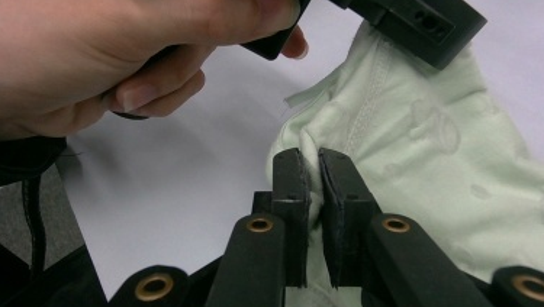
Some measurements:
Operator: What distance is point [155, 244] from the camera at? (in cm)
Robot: 15.2 centimetres
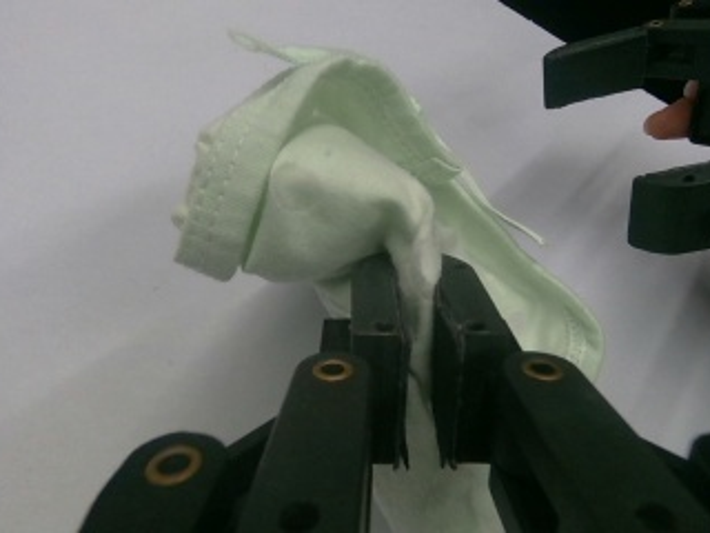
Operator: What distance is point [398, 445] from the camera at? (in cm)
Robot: 7.8 centimetres
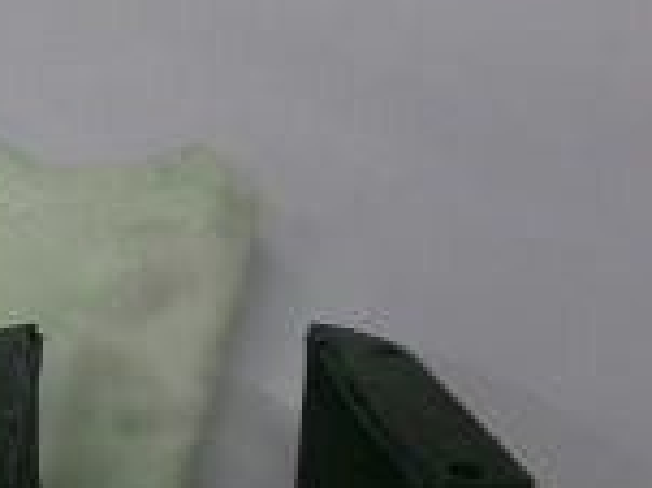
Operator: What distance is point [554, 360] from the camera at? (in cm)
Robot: 12.4 centimetres
